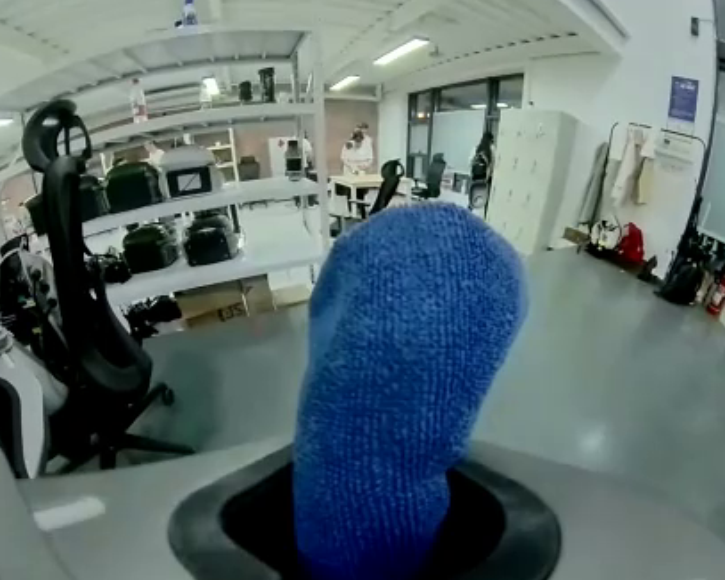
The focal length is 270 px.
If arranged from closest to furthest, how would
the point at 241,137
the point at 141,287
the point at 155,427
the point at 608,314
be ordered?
1. the point at 155,427
2. the point at 141,287
3. the point at 608,314
4. the point at 241,137

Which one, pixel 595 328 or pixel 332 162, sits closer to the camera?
pixel 595 328

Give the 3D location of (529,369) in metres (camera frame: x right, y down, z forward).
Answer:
(0.822, 0.388, 1.164)

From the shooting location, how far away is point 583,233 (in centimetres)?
249.7

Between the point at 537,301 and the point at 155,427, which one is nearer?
the point at 155,427

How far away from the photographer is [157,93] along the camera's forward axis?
12.139ft

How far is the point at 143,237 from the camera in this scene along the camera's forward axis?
4.257ft

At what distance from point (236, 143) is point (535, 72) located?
5.435m

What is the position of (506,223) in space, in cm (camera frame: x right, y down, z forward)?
(185.0, -86.9, 317.3)

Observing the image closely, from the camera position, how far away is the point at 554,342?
131.2 centimetres

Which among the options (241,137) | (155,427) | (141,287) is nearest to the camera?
(155,427)

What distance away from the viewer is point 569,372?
1.119 meters

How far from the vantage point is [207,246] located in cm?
139.5

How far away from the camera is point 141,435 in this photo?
811mm

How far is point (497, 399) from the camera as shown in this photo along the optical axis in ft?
3.396

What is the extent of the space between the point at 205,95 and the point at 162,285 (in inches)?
44.11

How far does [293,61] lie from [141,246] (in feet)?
4.780

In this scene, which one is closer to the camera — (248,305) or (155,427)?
(155,427)

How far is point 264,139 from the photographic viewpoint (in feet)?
16.890

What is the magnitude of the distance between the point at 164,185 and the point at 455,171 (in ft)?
15.529

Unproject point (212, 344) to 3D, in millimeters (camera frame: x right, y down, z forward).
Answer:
(-791, 284, 1311)

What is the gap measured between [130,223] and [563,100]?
4.132 meters

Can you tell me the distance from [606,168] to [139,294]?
3902 millimetres
